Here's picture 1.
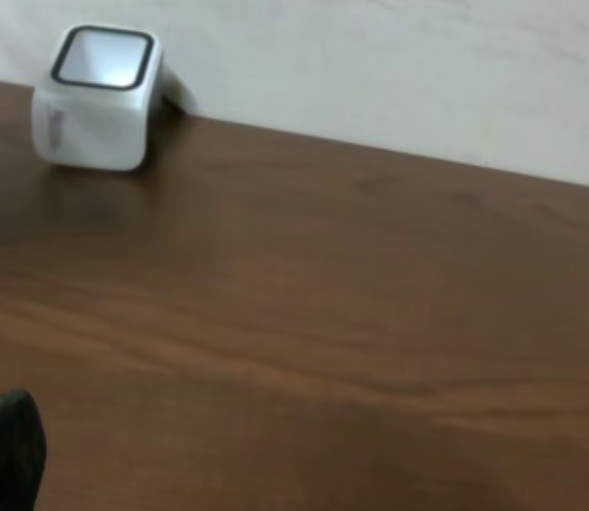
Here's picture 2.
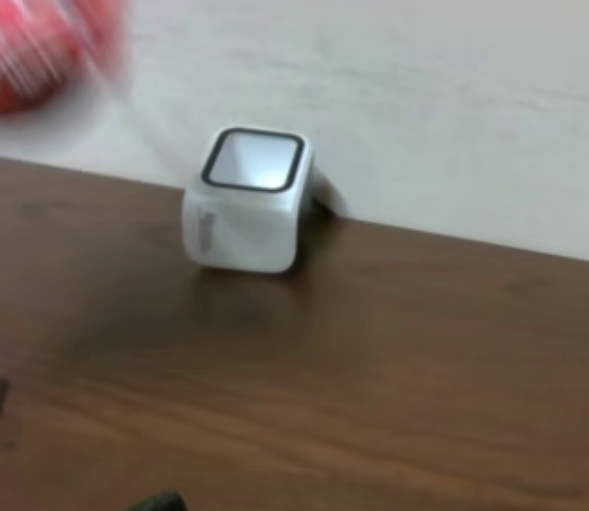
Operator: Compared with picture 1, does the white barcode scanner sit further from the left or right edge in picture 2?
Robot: left
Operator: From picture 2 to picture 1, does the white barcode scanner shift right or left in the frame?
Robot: left
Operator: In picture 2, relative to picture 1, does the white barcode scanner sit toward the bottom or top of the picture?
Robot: bottom
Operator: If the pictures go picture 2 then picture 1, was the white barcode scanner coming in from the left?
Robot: no
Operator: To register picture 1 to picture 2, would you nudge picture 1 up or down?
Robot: down
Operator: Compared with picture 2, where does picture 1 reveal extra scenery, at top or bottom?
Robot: bottom
